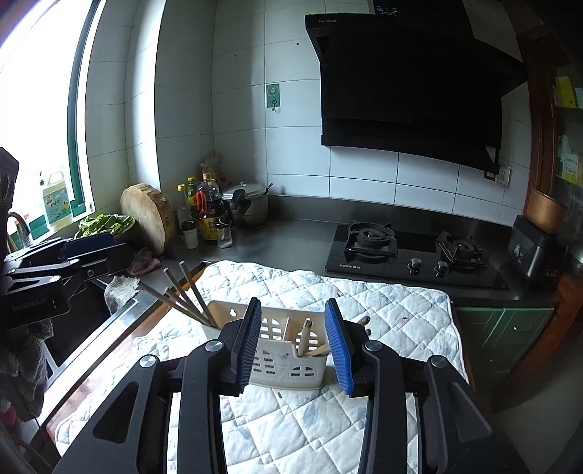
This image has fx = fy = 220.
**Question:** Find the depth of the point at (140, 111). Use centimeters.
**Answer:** The depth is 70.2 centimeters.

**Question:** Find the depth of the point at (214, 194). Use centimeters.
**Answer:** The depth is 87.6 centimeters.

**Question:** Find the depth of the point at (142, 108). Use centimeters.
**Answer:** The depth is 69.3 centimeters.

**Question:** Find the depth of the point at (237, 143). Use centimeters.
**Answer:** The depth is 111.0 centimeters.

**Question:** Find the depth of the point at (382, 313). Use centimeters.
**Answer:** The depth is 50.3 centimeters.

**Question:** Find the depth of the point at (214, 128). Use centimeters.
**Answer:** The depth is 110.2 centimeters.

